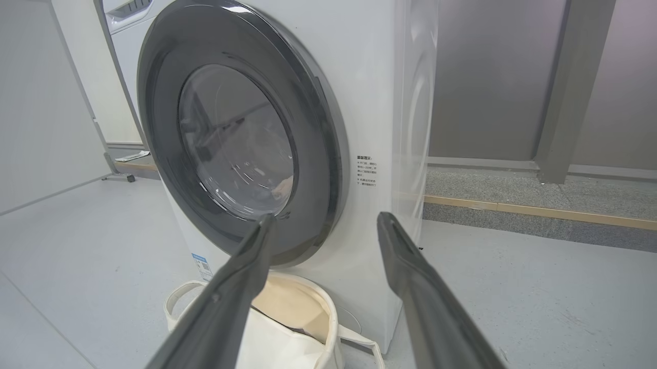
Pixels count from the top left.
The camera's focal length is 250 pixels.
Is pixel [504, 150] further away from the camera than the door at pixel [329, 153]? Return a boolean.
True
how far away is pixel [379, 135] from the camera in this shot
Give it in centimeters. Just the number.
34.6
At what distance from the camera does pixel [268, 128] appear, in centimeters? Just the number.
46.6
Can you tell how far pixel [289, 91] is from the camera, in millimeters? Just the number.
343
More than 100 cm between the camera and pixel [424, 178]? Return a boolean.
False
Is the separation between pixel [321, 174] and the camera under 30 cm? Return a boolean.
False
